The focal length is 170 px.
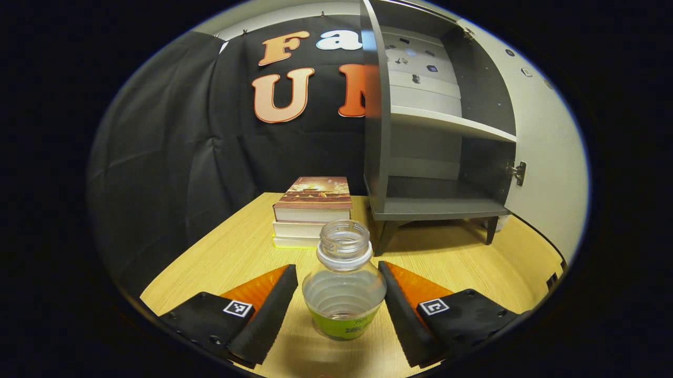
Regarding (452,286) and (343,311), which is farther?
(452,286)

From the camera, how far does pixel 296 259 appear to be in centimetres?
34.3

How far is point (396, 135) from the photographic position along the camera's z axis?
495 mm

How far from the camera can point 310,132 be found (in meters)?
0.70

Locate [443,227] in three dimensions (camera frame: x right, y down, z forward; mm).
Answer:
(340, 133, 443)

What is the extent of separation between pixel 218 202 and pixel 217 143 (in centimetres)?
38.4

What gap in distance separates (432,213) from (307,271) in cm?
28.4

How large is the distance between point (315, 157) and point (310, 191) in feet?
1.18

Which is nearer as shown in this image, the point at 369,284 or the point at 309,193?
the point at 369,284

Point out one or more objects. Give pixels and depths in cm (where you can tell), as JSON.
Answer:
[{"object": "grey cabinet", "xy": [436, 210], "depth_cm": 29.6}, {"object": "clear uncapped bottle", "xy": [344, 286]}, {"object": "wooden table", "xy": [236, 252], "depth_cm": 33.8}]

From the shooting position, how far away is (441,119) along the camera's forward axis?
0.23 metres

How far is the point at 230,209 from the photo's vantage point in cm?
86.6

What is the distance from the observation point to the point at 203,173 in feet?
2.24

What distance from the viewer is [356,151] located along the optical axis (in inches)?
27.94

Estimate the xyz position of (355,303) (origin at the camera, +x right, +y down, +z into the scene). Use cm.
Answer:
(1.3, 8.6, 8.8)

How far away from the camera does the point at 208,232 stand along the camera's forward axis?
711 millimetres

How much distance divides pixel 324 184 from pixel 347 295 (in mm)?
428

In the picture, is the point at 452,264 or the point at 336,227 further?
the point at 452,264
